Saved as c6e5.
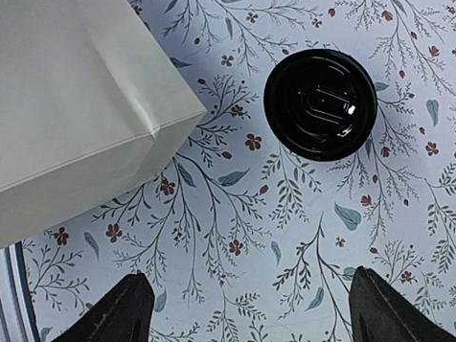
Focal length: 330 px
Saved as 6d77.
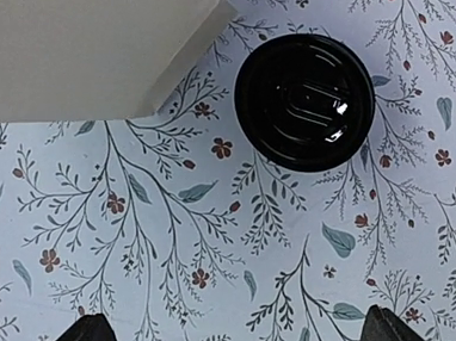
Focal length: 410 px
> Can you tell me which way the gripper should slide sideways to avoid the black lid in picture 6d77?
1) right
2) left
2
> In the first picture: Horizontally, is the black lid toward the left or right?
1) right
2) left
1
